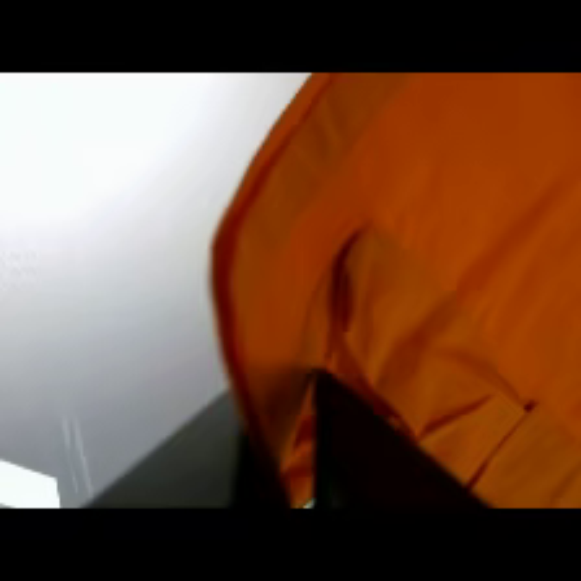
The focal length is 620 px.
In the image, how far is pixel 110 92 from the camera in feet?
0.417

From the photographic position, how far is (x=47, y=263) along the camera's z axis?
13.8 cm

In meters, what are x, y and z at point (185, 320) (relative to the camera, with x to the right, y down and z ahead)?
(-0.021, 0.005, 0.157)

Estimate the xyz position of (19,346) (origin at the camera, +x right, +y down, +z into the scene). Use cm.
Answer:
(-5.8, 1.1, 14.4)

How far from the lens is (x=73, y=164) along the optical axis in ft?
0.428

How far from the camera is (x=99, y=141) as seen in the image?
0.131m

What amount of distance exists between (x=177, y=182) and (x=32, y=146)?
3.2 centimetres

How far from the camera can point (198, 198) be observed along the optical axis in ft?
0.476

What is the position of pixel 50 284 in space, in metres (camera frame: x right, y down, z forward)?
(-0.049, -0.004, 0.140)

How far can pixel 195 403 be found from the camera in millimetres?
170

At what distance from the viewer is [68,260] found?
0.139 m

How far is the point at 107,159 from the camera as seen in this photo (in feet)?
0.436

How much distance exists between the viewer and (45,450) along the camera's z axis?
15.8 cm

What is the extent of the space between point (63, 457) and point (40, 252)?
0.187 ft

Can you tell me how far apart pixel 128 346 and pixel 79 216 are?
0.115ft

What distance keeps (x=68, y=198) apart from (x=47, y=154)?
1.0cm
